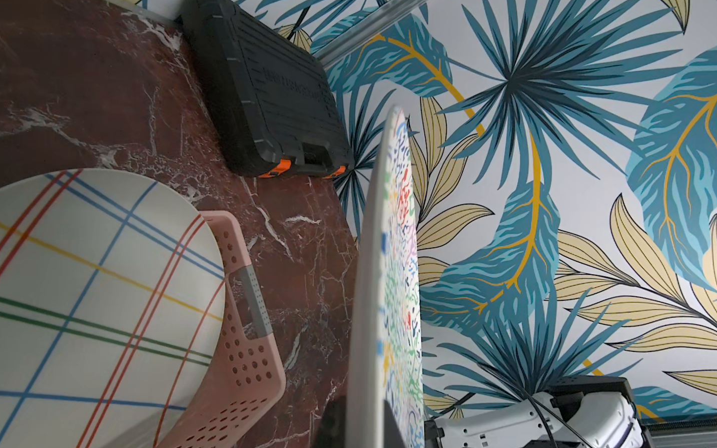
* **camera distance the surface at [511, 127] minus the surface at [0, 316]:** 52 cm
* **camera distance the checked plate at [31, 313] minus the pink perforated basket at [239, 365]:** -17 cm
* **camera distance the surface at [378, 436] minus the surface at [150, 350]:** -25 cm
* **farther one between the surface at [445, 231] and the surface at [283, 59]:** The surface at [445, 231]
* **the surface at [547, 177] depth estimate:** 72 cm
